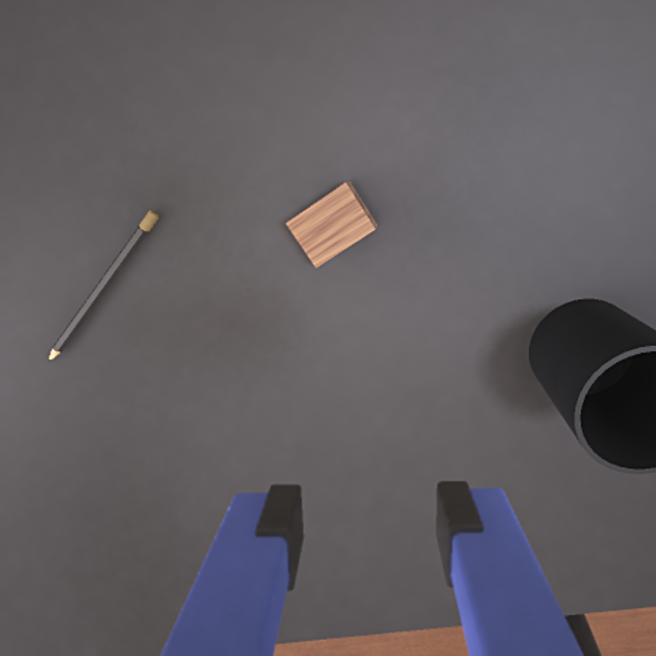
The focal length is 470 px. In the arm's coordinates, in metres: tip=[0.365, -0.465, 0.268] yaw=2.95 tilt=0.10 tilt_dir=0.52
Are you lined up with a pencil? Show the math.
Pencil: pixel (105, 282)
Spot straight below the gripper: (392, 279)
Error right in the picture ≈ -0.202 m
Error up in the picture ≈ -0.003 m
Picture right, in the arm's axes = (cos(yaw), sin(yaw)) = (cos(2.95), sin(2.95)) = (-0.982, 0.190)
Picture up, in the arm's axes = (-sin(yaw), cos(yaw)) = (-0.190, -0.982)
Move = error right × picture right + error up × picture up = -0.202 × (-0.982, 0.190) + (-0.003) × (-0.190, -0.982) = (0.199, -0.035) m
Goal = tip + move = (0.365, -0.465) + (0.199, -0.035) = (0.564, -0.500) m
Length of the move = √(0.199² + (-0.035)²) = 0.202 m
Lined up (within 0.02 m)? 0.202 ≥ 0.02, so no
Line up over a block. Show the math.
Block: pixel (332, 224)
Spot straight below the gripper: (392, 279)
Error right in the picture ≈ -0.037 m
Error up in the picture ≈ 0.040 m
Picture right, in the arm's axes = (cos(yaw), sin(yaw)) = (cos(2.95), sin(2.95)) = (-0.982, 0.190)
Picture up, in the arm's axes = (-sin(yaw), cos(yaw)) = (-0.190, -0.982)
Move = error right × picture right + error up × picture up = -0.037 × (-0.982, 0.190) + 0.040 × (-0.190, -0.982) = (0.029, -0.046) m
Goal = tip + move = (0.365, -0.465) + (0.029, -0.046) = (0.394, -0.511) m
Length of the move = √(0.029² + (-0.046)²) = 0.054 m
Lined up before the move (within 0.02 m)? 0.054 ≥ 0.02, so no
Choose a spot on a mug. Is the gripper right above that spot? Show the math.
Mug: pixel (632, 395)
Spot straight below the gripper: (392, 279)
Error right in the picture ≈ 0.162 m
Error up in the picture ≈ -0.074 m
Picture right, in the arm's axes = (cos(yaw), sin(yaw)) = (cos(2.95), sin(2.95)) = (-0.982, 0.190)
Picture up, in the arm's axes = (-sin(yaw), cos(yaw)) = (-0.190, -0.982)
Move = error right × picture right + error up × picture up = 0.162 × (-0.982, 0.190) + (-0.074) × (-0.190, -0.982) = (-0.145, 0.103) m
Goal = tip + move = (0.365, -0.465) + (-0.145, 0.103) = (0.220, -0.362) m
Length of the move = √((-0.145)² + 0.103²) = 0.178 m
Lined up (within 0.02 m)? 0.178 ≥ 0.02, so no
